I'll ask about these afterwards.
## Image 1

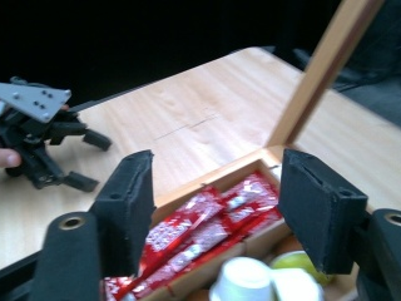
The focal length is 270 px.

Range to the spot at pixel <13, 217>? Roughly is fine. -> About 0.35 metres
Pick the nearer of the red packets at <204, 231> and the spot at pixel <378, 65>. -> The red packets at <204, 231>
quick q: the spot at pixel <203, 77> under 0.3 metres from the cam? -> No
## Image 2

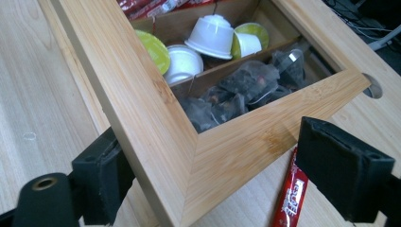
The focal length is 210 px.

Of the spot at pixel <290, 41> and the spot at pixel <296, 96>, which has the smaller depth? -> The spot at pixel <296, 96>
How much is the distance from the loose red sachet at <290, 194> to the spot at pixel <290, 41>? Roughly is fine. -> About 0.16 metres
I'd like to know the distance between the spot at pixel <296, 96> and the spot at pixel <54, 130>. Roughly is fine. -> About 0.21 metres
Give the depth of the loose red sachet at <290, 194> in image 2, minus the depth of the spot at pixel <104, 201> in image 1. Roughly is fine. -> 0.14 metres
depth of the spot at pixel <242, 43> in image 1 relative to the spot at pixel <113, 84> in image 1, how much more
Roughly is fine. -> About 0.26 metres
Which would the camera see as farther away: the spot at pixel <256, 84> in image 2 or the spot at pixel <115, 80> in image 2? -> The spot at pixel <256, 84> in image 2
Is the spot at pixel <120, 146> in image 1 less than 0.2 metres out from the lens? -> No
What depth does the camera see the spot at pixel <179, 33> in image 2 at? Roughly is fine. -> About 0.21 metres
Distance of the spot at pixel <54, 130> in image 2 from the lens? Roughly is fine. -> About 0.19 metres
